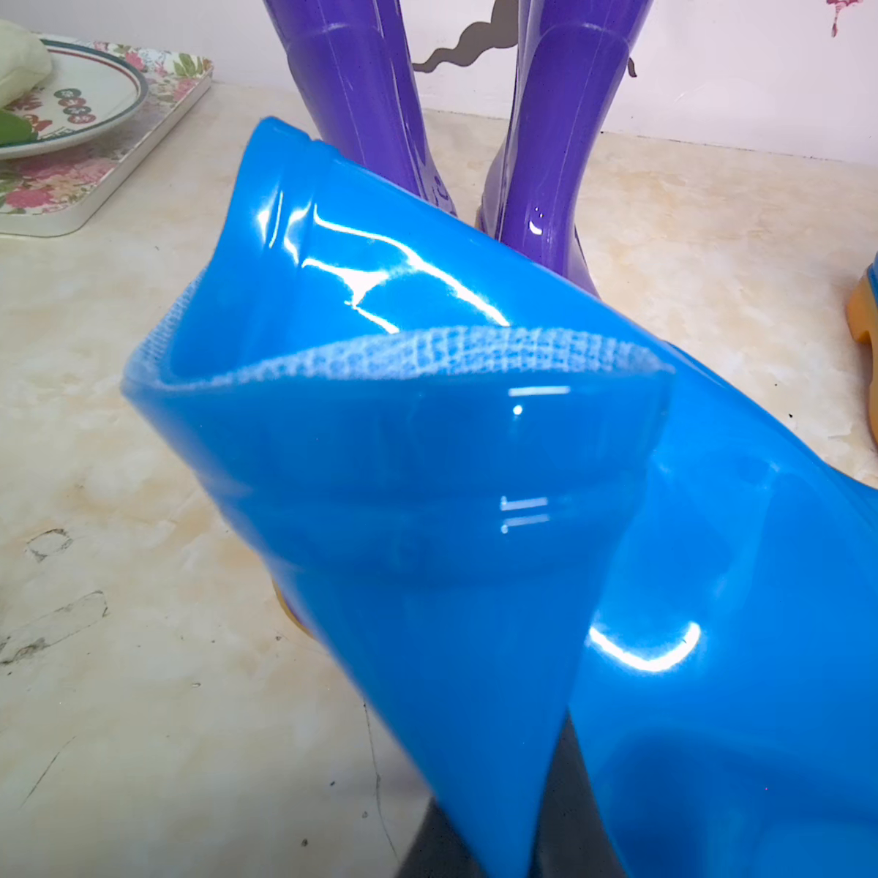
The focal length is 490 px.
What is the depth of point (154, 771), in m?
0.151
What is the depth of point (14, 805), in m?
0.142
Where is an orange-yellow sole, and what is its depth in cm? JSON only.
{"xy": [863, 312], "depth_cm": 35.1}
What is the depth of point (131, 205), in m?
0.338
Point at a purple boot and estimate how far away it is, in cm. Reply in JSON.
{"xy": [341, 38], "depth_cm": 14.1}
